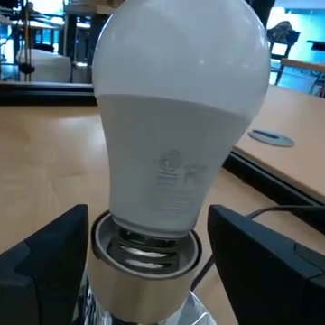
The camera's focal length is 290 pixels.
Query: What planar nudge makes the fingers point straight at the socket located at (139,270), in centimetres? Roughly is fine.
Result: left by 0cm, down by 1cm
Query: State the up/down offset of the lightbulb located at (177,127) from the gripper's pointing line in the tool frame.
(A) up by 4cm
(B) down by 4cm
Result: A
